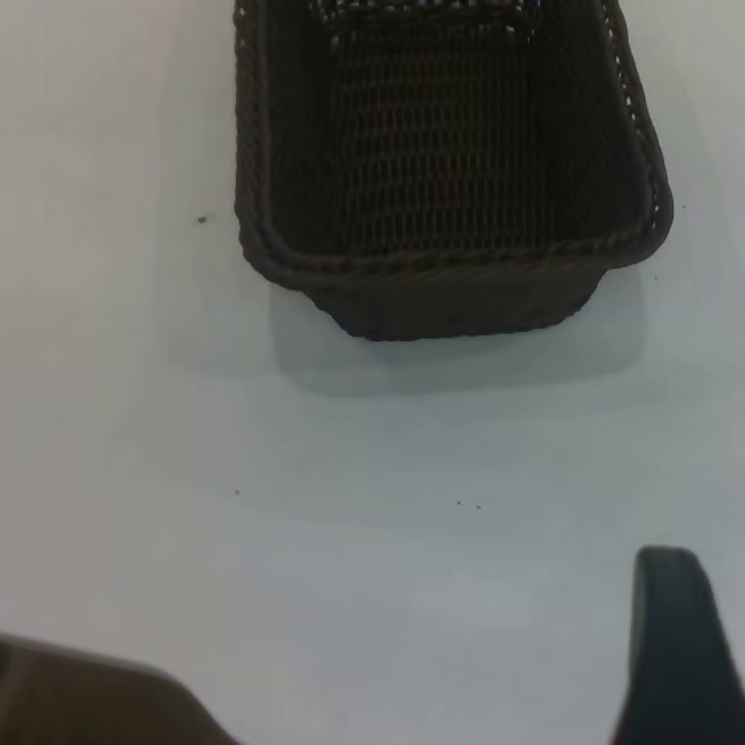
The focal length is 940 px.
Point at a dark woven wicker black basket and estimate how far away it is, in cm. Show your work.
Position in the image: (461, 256)
Opposite edges: (236, 170), (666, 170)
Span in the image = 666 − 236 = 430 px
Physical span ≈ 19.7 cm
Distance = focal length × physical span / span in the image = 940 × 19.7 / 430 = 43.1 cm
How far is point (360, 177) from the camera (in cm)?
56.7
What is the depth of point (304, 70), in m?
0.56
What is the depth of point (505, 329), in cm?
51.1
